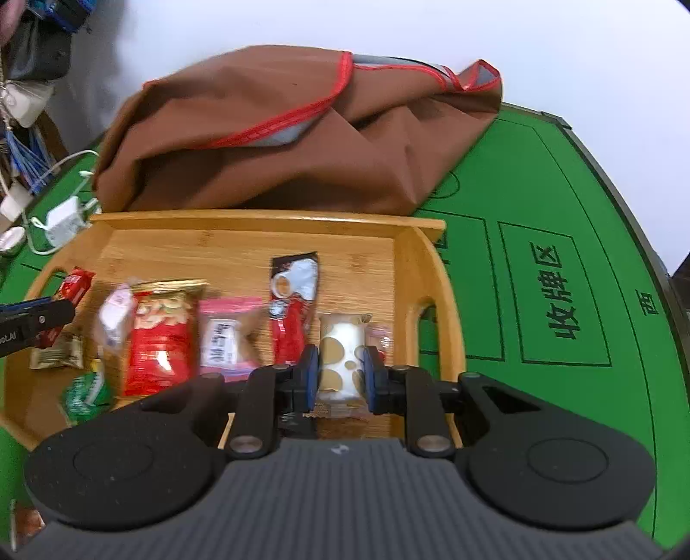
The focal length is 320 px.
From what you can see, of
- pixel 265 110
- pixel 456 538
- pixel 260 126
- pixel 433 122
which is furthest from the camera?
pixel 433 122

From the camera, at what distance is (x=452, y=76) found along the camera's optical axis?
38.8 centimetres

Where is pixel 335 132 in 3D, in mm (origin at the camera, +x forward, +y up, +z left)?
(243, 115, 4)

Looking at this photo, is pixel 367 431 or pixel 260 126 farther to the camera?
pixel 260 126

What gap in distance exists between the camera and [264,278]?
247 millimetres

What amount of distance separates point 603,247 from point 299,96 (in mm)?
367

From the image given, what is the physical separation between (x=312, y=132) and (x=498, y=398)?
0.235 meters

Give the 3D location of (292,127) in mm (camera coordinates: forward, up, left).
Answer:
(232, 115, 37)

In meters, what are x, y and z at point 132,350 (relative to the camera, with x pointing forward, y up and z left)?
(0.171, -0.049, 0.134)

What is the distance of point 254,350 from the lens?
0.623 feet

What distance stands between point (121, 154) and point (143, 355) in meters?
0.207

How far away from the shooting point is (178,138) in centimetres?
22.5

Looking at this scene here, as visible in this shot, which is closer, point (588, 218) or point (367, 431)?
point (367, 431)

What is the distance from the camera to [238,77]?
0.833 ft

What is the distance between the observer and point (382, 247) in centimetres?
26.7

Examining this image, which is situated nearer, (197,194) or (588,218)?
(197,194)

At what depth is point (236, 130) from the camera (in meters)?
0.226

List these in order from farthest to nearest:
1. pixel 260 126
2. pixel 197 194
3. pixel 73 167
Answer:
pixel 73 167, pixel 197 194, pixel 260 126

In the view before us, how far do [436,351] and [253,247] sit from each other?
6.72 inches

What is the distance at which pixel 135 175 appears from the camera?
0.806ft

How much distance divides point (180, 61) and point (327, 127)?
656 millimetres

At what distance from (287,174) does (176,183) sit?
0.387ft

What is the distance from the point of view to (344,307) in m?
0.229
